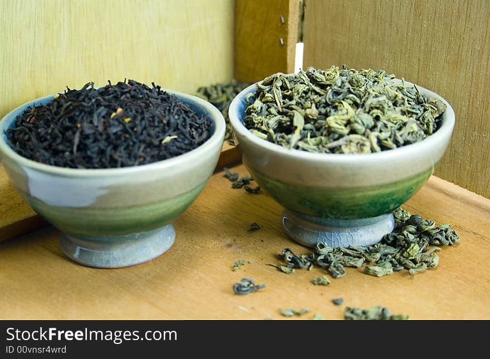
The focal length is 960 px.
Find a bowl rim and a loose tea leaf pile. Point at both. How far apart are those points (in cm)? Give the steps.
Bowl rim: at (345, 157), depth ≈ 39.0 cm
Loose tea leaf pile: at (108, 128), depth ≈ 39.6 cm
Offset in the image plane ≈ 9.8 cm
Depth offset = 39.6 − 39.0 = 0.6 cm
Straight-line distance = √(offset in the image plane² + depth offset²) = √(9.8² + 0.6²) = 9.8 cm
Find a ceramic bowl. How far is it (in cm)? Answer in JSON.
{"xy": [339, 181], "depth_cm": 39.6}
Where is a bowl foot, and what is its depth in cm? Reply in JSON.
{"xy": [118, 247], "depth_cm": 42.0}
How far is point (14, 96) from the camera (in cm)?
48.3
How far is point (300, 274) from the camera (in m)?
0.417
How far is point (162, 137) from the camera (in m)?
0.401
